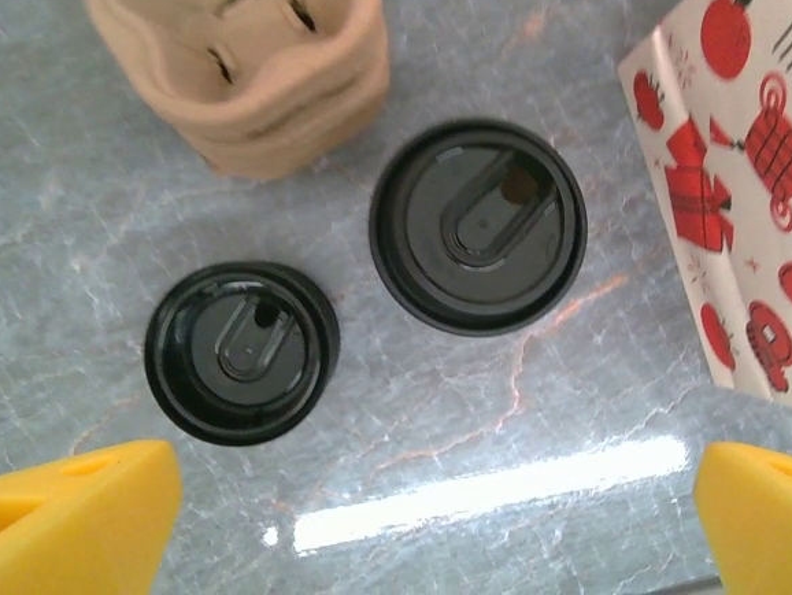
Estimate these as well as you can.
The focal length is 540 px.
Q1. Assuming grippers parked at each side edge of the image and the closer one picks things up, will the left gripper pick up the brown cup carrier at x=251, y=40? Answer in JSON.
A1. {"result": "yes"}

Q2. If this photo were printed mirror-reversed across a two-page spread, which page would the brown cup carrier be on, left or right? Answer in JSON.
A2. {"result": "right"}

